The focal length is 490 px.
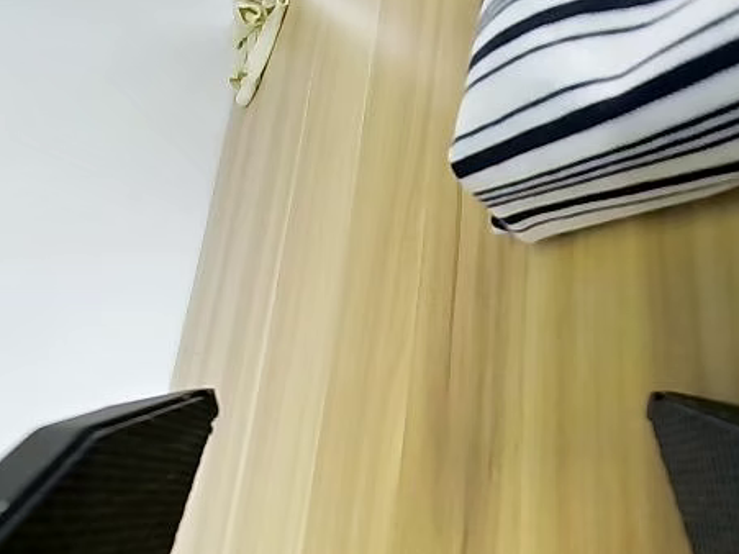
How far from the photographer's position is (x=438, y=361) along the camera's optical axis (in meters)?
0.166

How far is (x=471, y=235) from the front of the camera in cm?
17.0

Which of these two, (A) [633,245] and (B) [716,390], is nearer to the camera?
(B) [716,390]

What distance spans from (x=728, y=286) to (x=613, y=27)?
2.11 inches

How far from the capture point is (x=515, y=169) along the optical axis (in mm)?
116

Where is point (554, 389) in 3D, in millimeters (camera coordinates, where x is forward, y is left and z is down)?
(120, -47, 29)

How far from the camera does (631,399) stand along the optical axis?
4.00 inches

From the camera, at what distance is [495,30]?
4.70 inches

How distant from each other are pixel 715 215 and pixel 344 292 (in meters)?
0.176

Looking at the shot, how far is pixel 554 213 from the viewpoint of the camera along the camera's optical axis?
12.1 centimetres

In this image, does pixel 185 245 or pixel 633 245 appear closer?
pixel 633 245

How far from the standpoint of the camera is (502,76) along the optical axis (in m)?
0.114

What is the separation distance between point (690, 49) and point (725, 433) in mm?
61

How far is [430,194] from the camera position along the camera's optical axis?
201 mm

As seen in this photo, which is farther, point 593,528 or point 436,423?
point 436,423

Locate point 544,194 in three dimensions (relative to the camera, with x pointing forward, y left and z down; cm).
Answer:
(11.7, -4.1, -1.9)

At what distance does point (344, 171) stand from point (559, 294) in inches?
7.48

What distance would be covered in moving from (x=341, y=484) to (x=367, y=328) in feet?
0.222

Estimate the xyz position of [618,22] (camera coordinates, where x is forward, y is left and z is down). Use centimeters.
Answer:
(9.3, -4.5, -4.6)

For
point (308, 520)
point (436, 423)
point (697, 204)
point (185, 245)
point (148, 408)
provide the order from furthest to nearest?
point (185, 245)
point (308, 520)
point (436, 423)
point (697, 204)
point (148, 408)

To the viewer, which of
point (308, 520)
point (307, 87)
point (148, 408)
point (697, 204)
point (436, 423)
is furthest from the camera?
point (307, 87)

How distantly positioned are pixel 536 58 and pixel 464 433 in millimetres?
100

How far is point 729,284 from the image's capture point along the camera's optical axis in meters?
0.092
